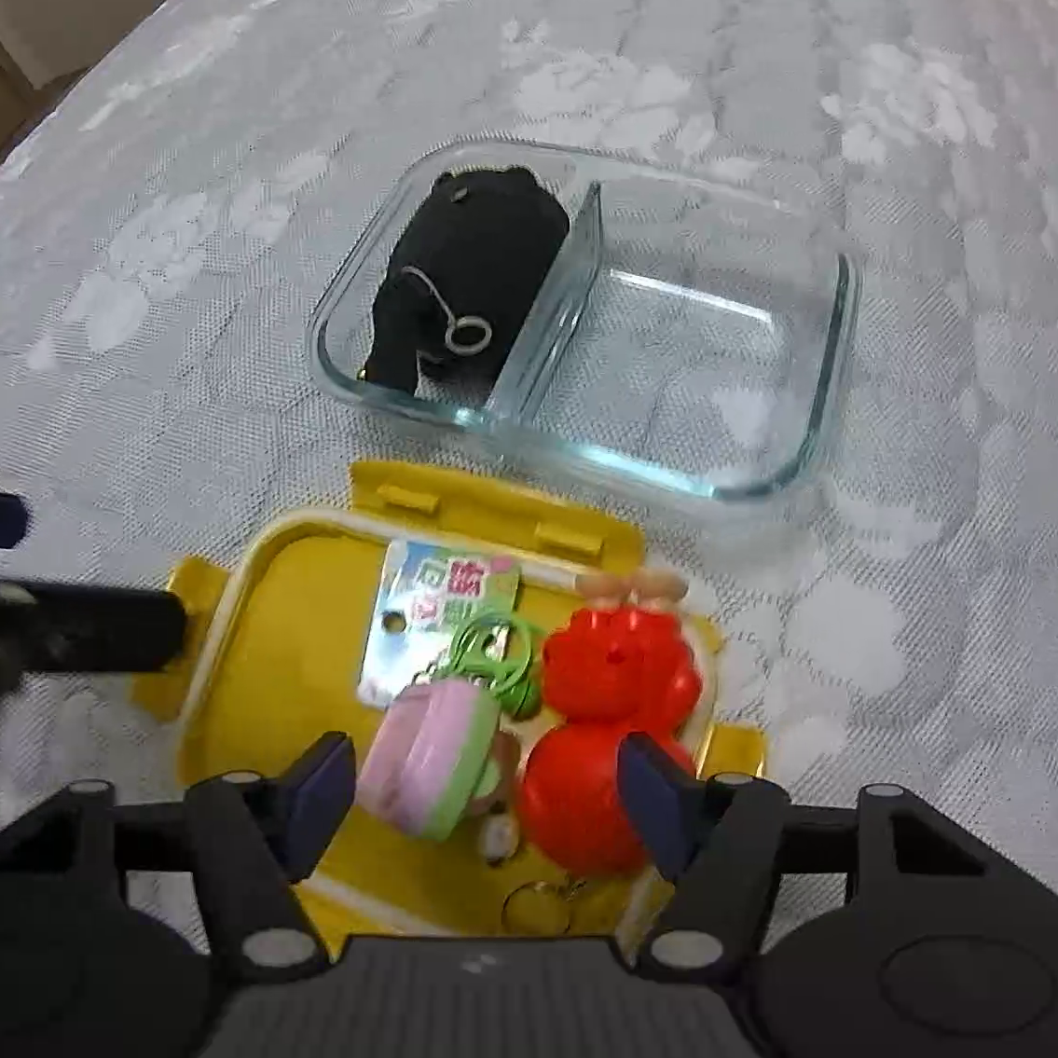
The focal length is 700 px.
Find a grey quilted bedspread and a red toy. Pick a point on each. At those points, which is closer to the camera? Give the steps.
Grey quilted bedspread: pixel (996, 617), depth ≈ 21.6 cm
Red toy: pixel (618, 668), depth ≈ 18.6 cm
Compare the depths: 18.6 < 21.6
Closer to the camera: red toy
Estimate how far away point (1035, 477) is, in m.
0.227
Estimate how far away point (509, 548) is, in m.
0.249
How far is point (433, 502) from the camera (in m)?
0.252
